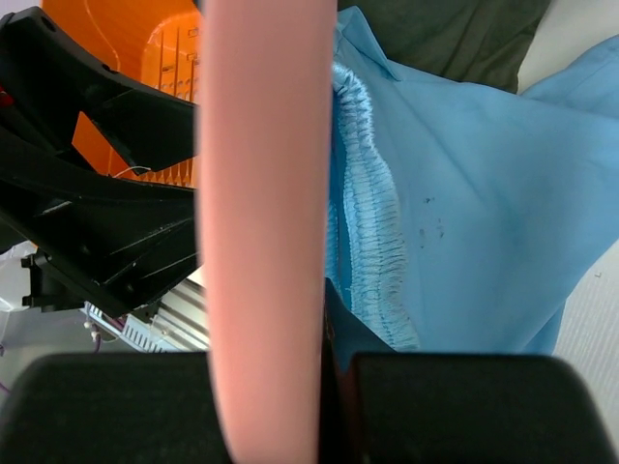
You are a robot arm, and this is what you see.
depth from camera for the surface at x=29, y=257 about 47.0cm
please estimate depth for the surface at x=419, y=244 about 39.9cm
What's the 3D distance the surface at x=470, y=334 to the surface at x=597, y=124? about 23.3cm
